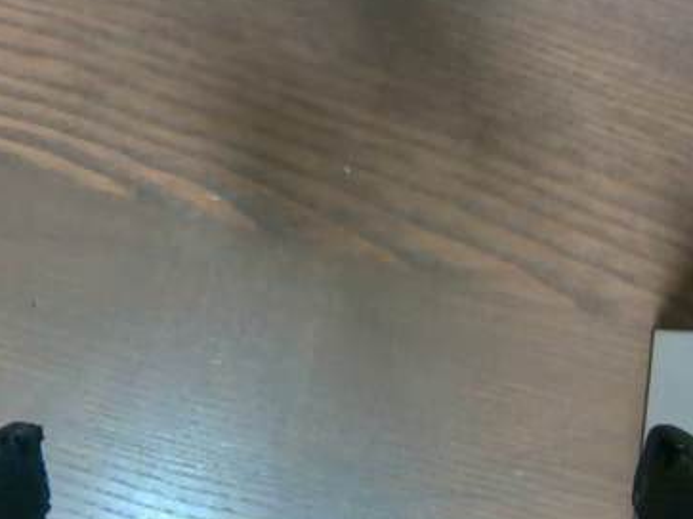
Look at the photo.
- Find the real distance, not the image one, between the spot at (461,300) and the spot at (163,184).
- 152 mm
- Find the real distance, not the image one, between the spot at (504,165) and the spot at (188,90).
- 159 mm
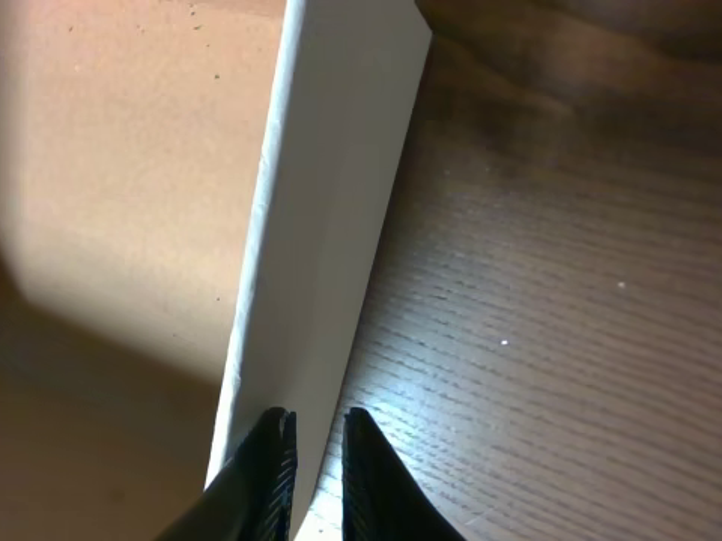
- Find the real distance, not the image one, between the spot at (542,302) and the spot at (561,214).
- 28 mm
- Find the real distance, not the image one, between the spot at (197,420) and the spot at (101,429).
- 47 mm
